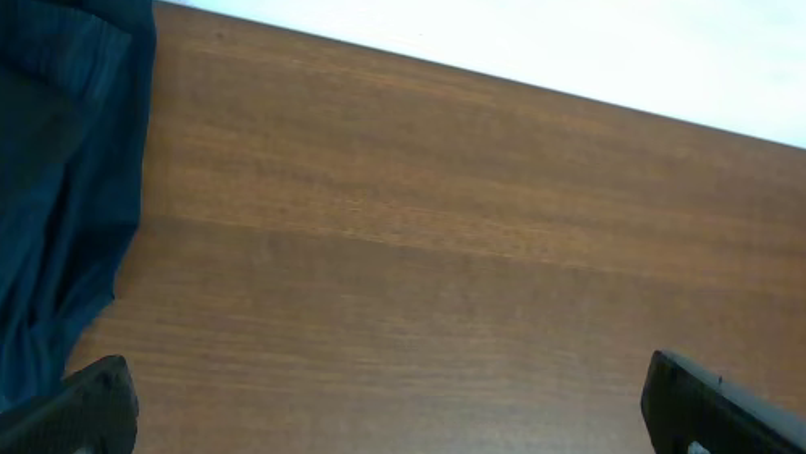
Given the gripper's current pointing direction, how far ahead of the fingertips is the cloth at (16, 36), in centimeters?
I'd say 23.1cm.
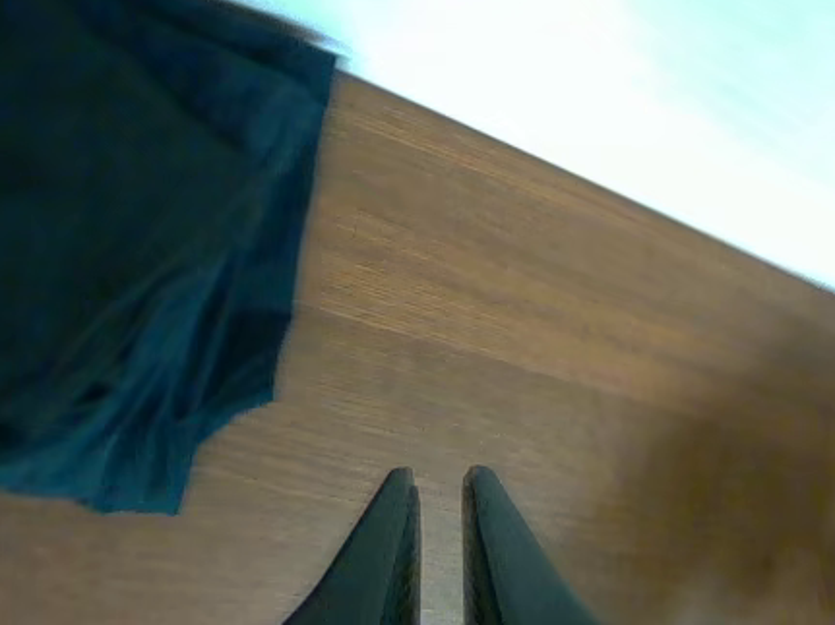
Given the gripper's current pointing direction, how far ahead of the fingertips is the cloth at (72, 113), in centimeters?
I'd say 19.6cm.
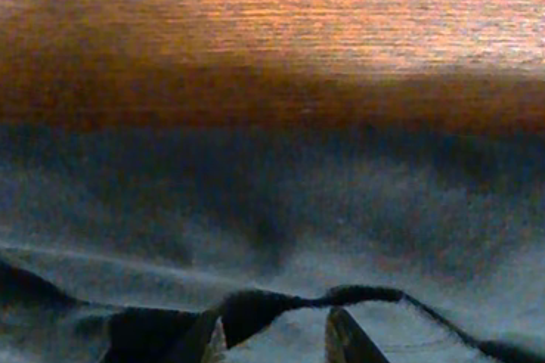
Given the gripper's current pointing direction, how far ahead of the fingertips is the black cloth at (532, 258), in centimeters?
I'd say 3.1cm.
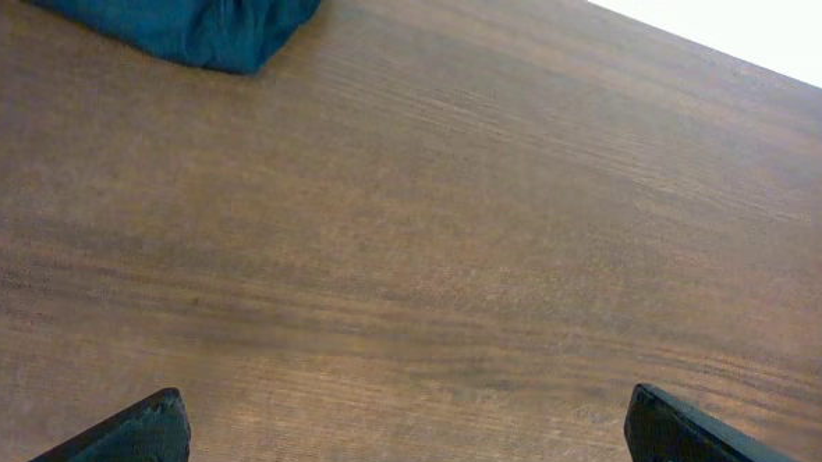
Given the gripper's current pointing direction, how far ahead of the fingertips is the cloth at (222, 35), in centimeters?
I'd say 20.4cm.
